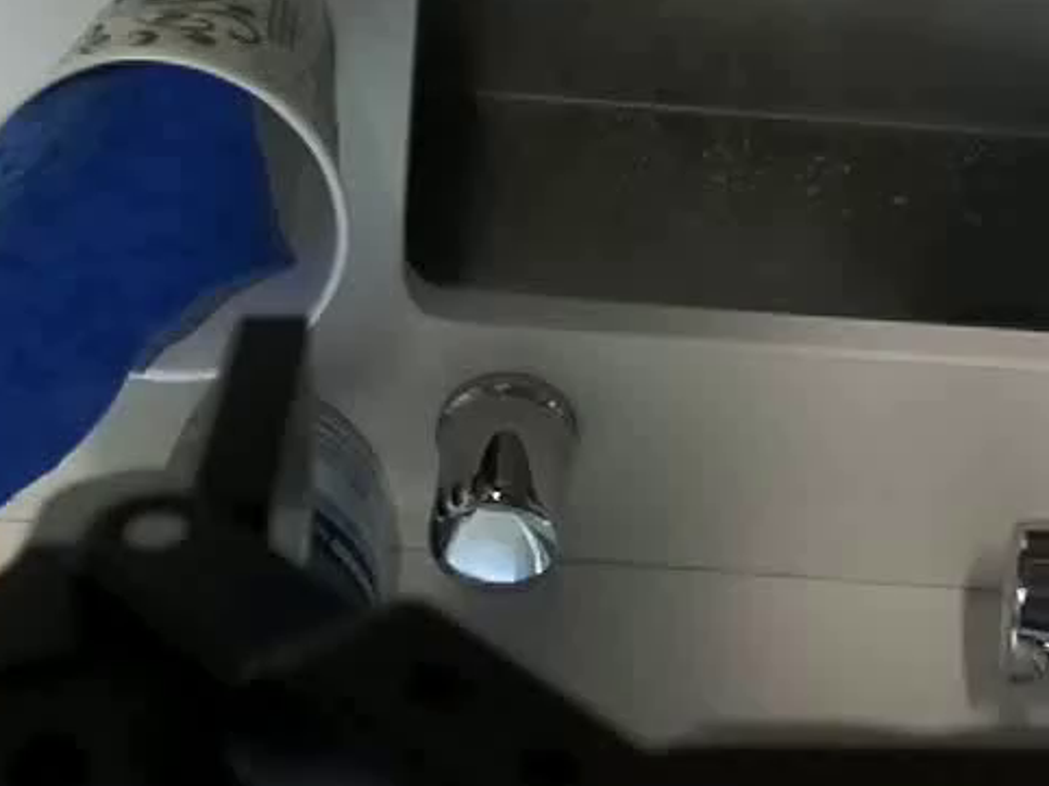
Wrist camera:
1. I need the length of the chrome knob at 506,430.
about 2.7 inches
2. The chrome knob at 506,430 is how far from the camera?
about 20.0 inches
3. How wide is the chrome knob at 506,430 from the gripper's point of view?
about 1.5 inches
